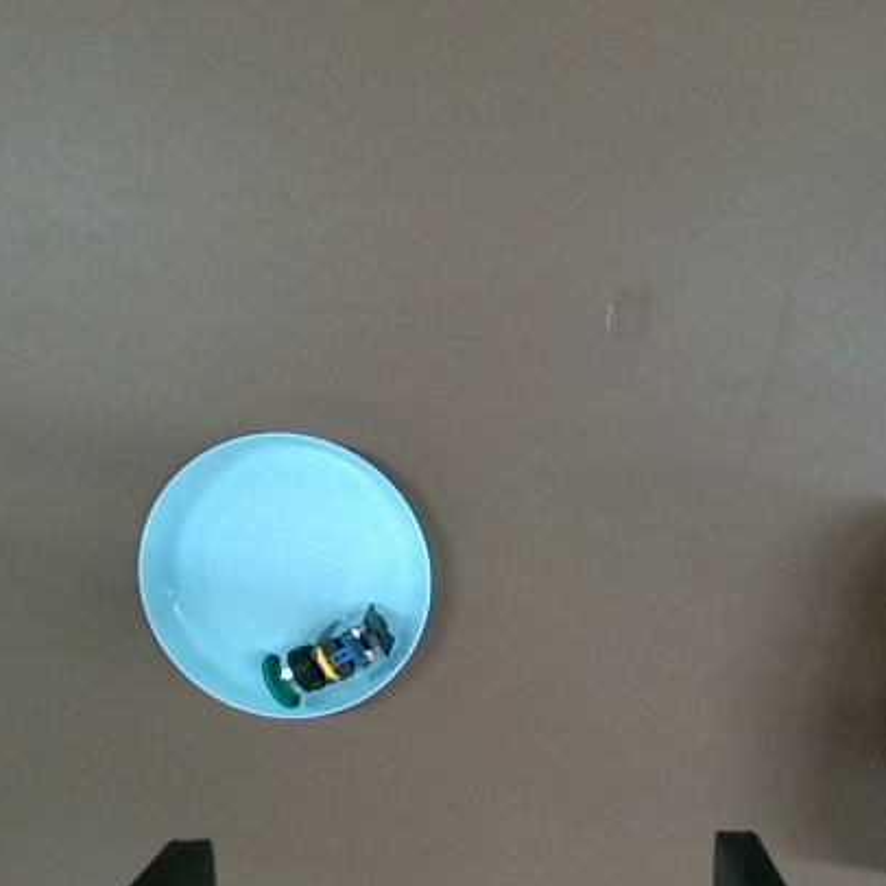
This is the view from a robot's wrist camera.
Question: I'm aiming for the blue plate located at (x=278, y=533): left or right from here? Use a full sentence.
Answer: To line up with the blue plate, the gripper must shift left.

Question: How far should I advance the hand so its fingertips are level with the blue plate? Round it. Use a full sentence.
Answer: Looking down the gripper's axis, the fingertips are behind the blue plate by 39 centimetres.

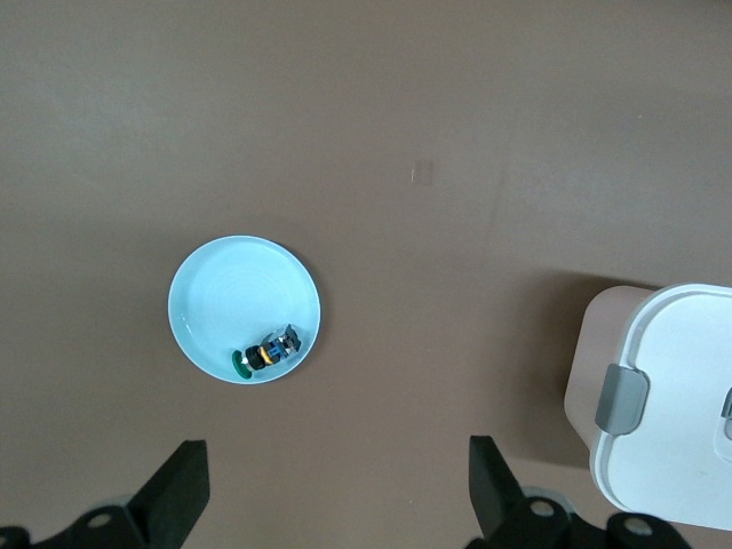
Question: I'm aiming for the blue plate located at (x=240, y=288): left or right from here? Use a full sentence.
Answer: To line up with the blue plate, the gripper must shift left.

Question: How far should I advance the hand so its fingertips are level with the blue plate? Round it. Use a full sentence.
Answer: Looking down the gripper's axis, the fingertips are behind the blue plate by 39 centimetres.

